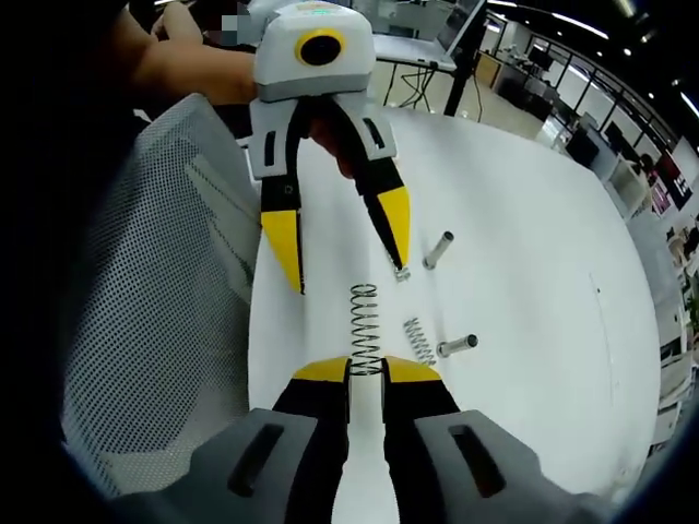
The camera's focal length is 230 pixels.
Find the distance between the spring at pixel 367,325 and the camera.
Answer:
about 21.4 cm
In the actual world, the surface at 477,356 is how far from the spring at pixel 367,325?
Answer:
about 12.4 cm
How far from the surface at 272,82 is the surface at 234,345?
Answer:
about 24.4 cm
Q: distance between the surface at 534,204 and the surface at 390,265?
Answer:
about 33.8 cm
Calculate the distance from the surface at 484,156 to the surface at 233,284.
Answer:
about 50.0 cm
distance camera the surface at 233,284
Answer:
about 23.9 cm
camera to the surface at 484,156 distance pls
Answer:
about 39.8 cm
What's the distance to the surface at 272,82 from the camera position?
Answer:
about 10.1 cm
